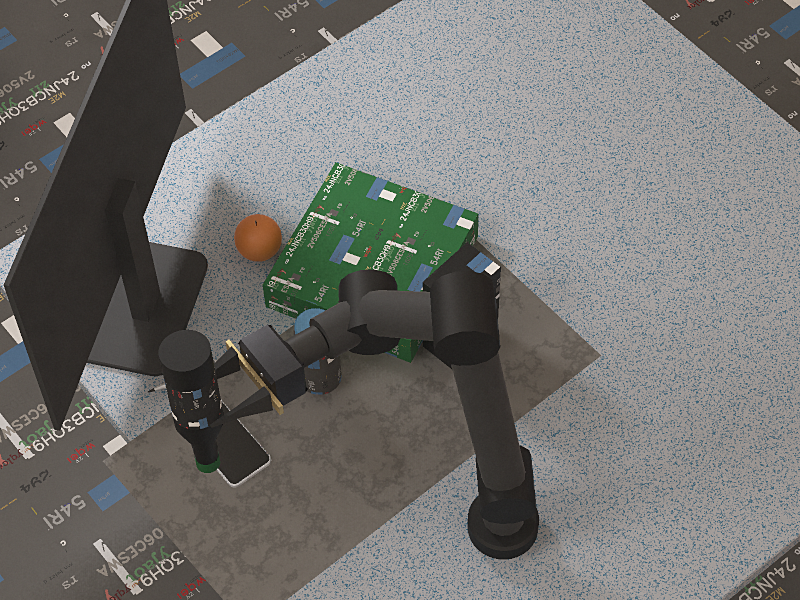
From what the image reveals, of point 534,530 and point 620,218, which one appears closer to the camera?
point 534,530

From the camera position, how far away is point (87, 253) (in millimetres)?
2437

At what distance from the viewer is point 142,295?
2633 mm

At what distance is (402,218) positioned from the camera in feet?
8.93

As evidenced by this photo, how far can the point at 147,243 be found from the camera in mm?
2608

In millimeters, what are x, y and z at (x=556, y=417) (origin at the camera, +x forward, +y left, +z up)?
(2606, -221, -166)

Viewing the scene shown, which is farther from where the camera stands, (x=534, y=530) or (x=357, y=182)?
(x=357, y=182)

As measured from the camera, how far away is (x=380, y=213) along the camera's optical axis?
2728 mm

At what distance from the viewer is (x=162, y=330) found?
2683 mm

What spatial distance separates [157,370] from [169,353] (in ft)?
1.80

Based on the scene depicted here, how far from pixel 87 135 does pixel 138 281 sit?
317 millimetres

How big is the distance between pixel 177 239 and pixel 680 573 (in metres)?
0.90

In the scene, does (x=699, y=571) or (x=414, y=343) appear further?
(x=414, y=343)

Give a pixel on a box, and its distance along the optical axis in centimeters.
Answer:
[365, 239], 270.3 centimeters

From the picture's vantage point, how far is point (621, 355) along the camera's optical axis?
266.0 centimetres

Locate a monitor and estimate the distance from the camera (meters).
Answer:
(107,223), 2.497 meters

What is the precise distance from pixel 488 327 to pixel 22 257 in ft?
1.90

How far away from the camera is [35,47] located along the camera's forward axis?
12.827ft

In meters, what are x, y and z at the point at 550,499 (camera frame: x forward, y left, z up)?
(2.535, -0.207, -0.274)
